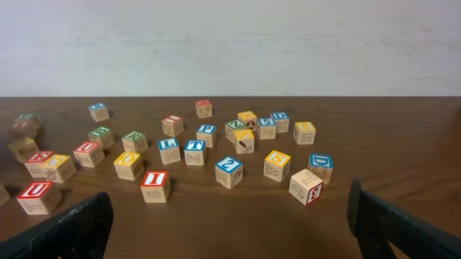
Relative to the jaws, the side-to-side position of the yellow-faced cube near x=277, y=160 is 7.1 centimetres right.
The forward distance from the fingertips along the gripper's pointing direction to the yellow-faced cube near x=277, y=160 is 22.1 centimetres.
